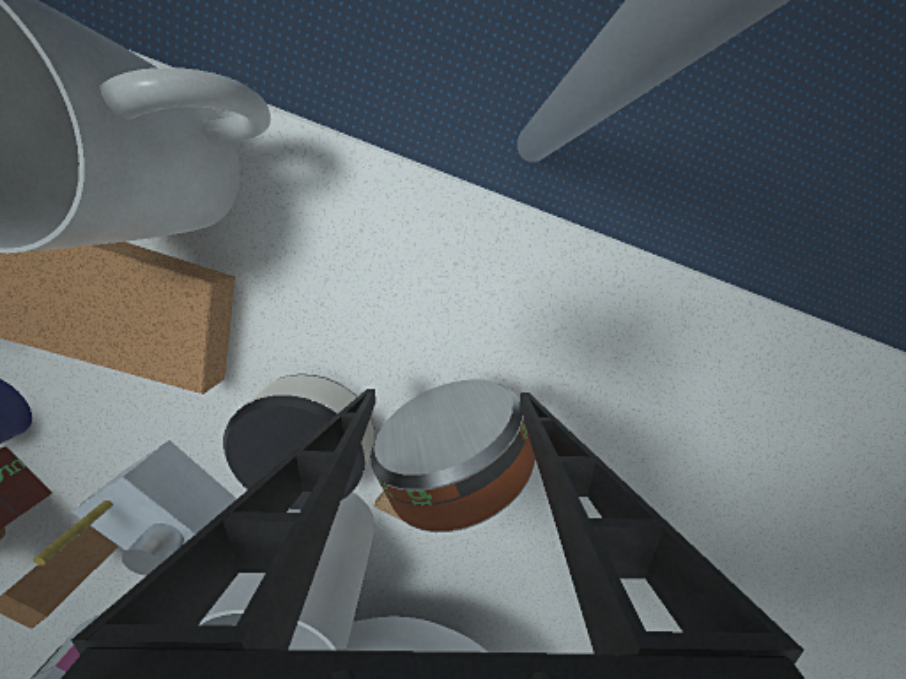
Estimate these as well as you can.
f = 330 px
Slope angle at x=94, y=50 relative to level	88°
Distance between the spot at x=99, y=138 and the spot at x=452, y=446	16.3 centimetres
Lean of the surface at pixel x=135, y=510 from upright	90°
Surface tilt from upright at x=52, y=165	4°
